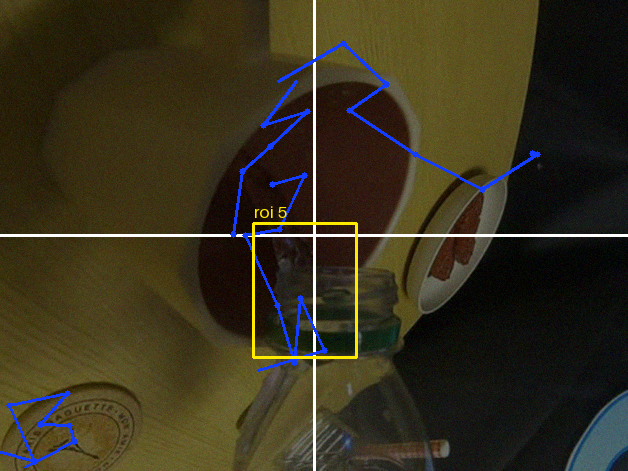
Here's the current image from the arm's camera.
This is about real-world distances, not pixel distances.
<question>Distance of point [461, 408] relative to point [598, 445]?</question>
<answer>I'd say 23.4 centimetres.</answer>
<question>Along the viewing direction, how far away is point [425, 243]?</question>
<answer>Point [425, 243] sits about 45.7 centimetres away.</answer>
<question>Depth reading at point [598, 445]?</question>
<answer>About 46.5 centimetres.</answer>
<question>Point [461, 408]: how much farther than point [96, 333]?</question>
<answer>My estimate is 36.3 centimetres.</answer>
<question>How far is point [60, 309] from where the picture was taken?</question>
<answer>I'd say 17.1 centimetres.</answer>
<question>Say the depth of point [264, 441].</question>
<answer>Roughly 9.0 centimetres from the viewpoint.</answer>
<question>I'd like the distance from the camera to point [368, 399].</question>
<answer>Roughly 8.9 centimetres.</answer>
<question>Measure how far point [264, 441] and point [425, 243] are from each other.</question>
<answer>About 39.3 centimetres, straight-line.</answer>
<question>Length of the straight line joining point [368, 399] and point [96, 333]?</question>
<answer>Approximately 16.2 centimetres.</answer>
